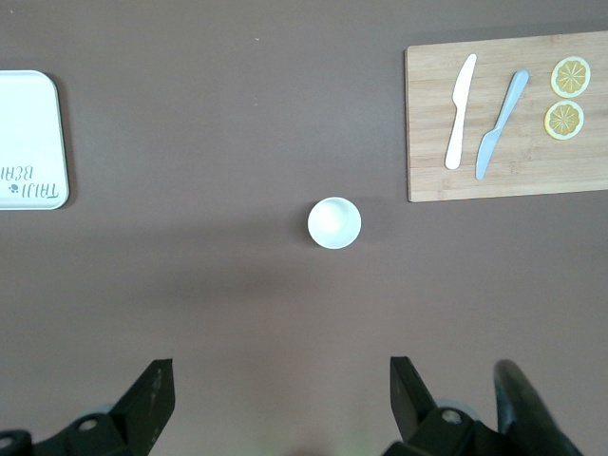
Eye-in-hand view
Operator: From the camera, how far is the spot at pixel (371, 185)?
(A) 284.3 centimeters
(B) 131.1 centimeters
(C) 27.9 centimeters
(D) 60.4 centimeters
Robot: D
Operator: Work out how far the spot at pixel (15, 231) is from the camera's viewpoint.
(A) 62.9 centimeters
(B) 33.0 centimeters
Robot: A
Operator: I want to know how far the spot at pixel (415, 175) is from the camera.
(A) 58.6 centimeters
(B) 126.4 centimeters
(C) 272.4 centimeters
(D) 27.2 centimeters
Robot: A
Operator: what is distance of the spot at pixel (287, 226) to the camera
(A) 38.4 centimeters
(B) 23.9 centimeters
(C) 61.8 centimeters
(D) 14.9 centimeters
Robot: C
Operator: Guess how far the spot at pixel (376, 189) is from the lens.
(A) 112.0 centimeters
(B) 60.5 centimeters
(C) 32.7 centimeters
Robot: B
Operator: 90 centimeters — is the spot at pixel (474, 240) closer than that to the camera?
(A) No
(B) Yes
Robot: B
